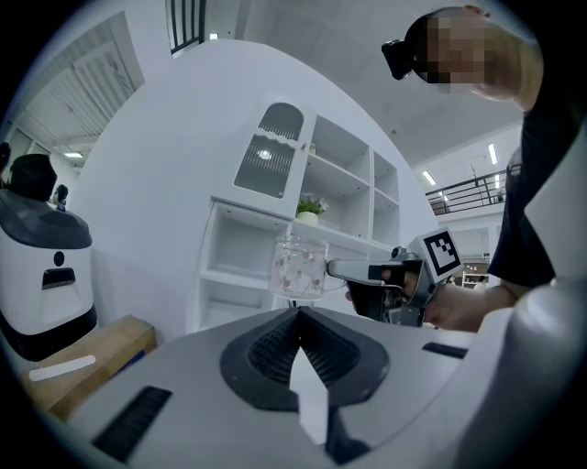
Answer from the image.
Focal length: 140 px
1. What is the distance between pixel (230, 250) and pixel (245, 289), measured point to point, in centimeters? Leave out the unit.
20.9
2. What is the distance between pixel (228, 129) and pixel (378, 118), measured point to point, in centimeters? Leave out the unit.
485.1
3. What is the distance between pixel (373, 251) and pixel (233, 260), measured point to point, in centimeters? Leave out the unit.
81.2
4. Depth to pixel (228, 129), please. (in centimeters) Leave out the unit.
66.4
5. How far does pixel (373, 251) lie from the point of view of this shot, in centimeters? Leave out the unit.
80.1
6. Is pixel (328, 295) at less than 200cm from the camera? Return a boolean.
true
